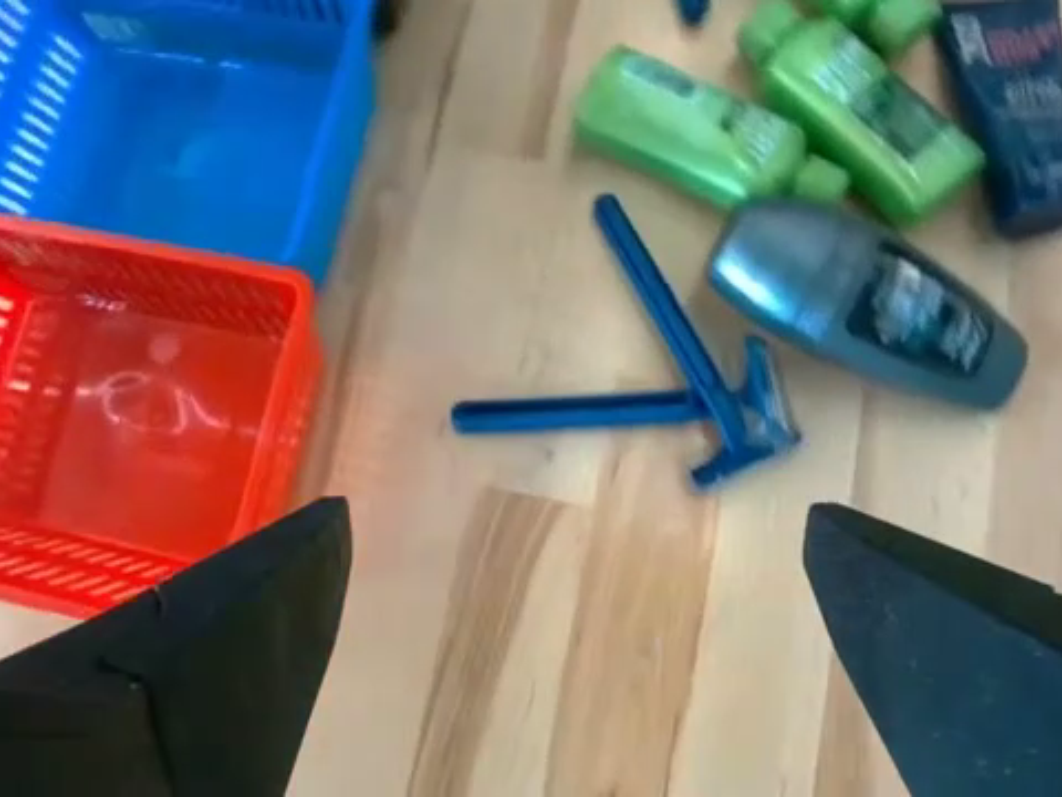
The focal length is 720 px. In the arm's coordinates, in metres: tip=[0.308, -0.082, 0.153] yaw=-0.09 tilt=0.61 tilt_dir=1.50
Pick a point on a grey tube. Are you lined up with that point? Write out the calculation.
Grey tube: at (863, 299)
Going straight down, the gripper lands at: (551, 569)
Gap right in the image ≈ 0.099 m
Gap up in the image ≈ 0.081 m
Image right, in the arm's axes = (cos(yaw), sin(yaw)) = (cos(-0.09), sin(-0.09)) = (0.996, -0.090)
Image up, in the arm's axes = (-sin(yaw), cos(yaw)) = (0.090, 0.996)
Move = gap right × image right + gap up × image up = 0.099 × (0.996, -0.090) + 0.081 × (0.090, 0.996) = (0.106, 0.072) m
New position = tip + move = (0.308, -0.082) + (0.106, 0.072) = (0.414, -0.010) m
Distance to move = √(0.106² + 0.072²) = 0.128 m
Lined up (within 0.02 m)? 0.128 ≥ 0.02, so no
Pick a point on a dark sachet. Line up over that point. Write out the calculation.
Dark sachet: at (1016, 89)
Going straight down, the gripper lands at: (551, 569)
Gap right in the image ≈ 0.171 m
Gap up in the image ≈ 0.167 m
Image right, in the arm's axes = (cos(yaw), sin(yaw)) = (cos(-0.09), sin(-0.09)) = (0.996, -0.090)
Image up, in the arm's axes = (-sin(yaw), cos(yaw)) = (0.090, 0.996)
Move = gap right × image right + gap up × image up = 0.171 × (0.996, -0.090) + 0.167 × (0.090, 0.996) = (0.185, 0.151) m
New position = tip + move = (0.308, -0.082) + (0.185, 0.151) = (0.493, 0.069) m
Distance to move = √(0.185² + 0.151²) = 0.239 m
Lined up before moving (within 0.02 m)? 0.239 ≥ 0.02, so no
